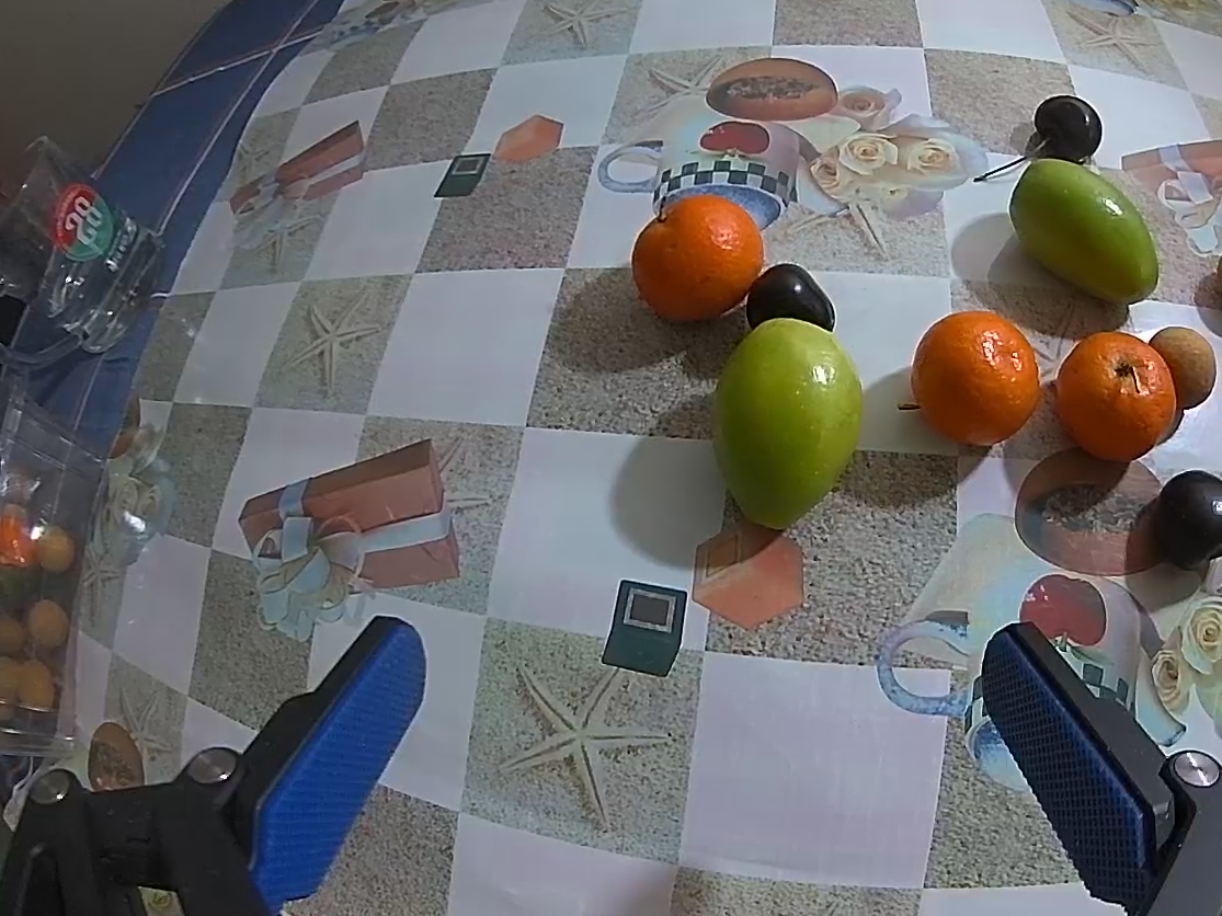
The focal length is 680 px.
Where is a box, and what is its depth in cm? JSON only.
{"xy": [366, 526], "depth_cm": 20.8}
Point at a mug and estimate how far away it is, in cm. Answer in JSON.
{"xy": [743, 160], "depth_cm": 24.0}
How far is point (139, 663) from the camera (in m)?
0.202
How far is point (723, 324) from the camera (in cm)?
21.5
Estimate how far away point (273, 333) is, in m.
0.252
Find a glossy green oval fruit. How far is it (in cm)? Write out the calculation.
Pixel: (786, 412)
Edge pixels: (739, 507), (827, 332)
Size in pixels = sqrt((827 - 739)^2 + (507 - 332)^2) = 196 px
Actual size ≈ 5.1 cm
Distance = focal length * actual size / size in pixels = 680 * 5.1 / 196 = 17.7 cm
